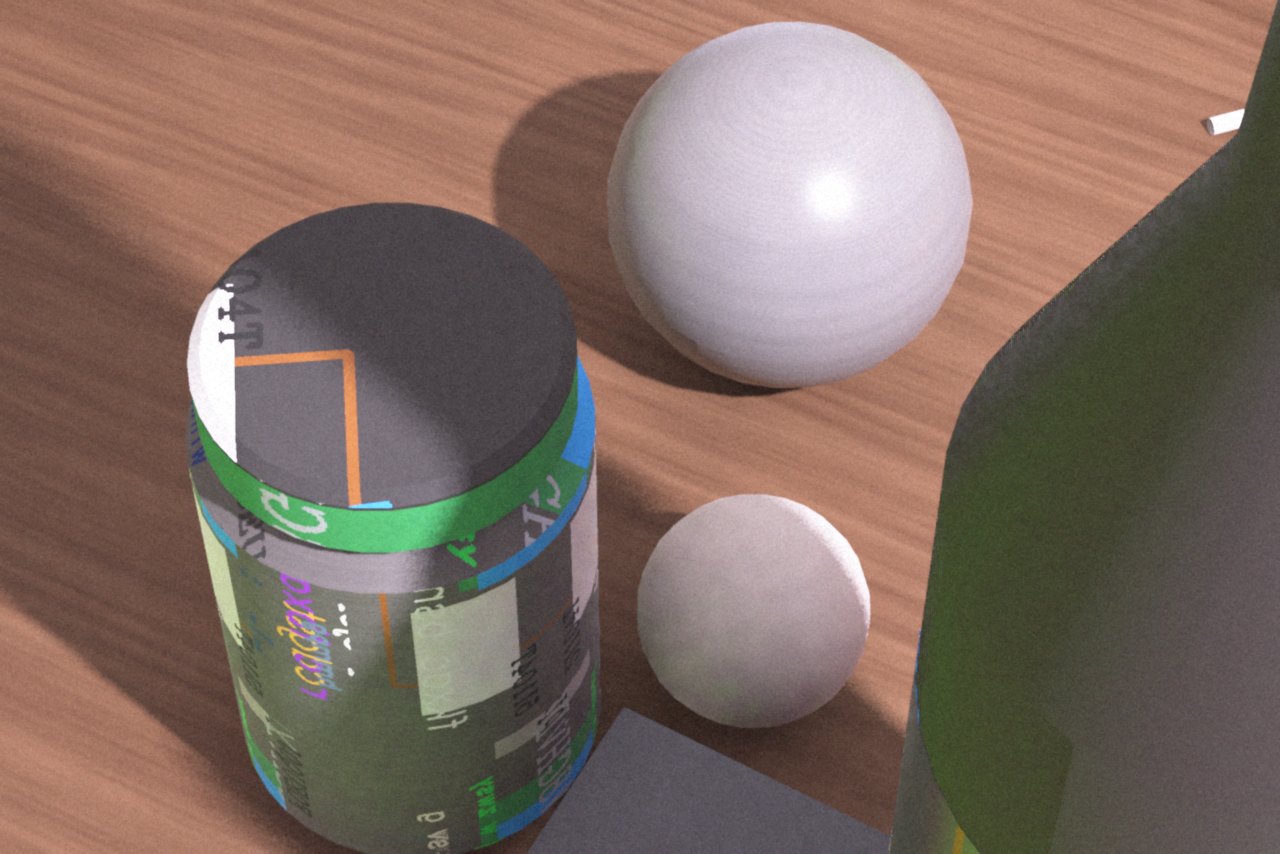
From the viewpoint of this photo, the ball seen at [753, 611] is 48.5 centimetres away.
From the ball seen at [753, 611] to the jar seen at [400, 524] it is 8.6 centimetres.
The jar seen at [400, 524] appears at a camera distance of 41.8 centimetres.
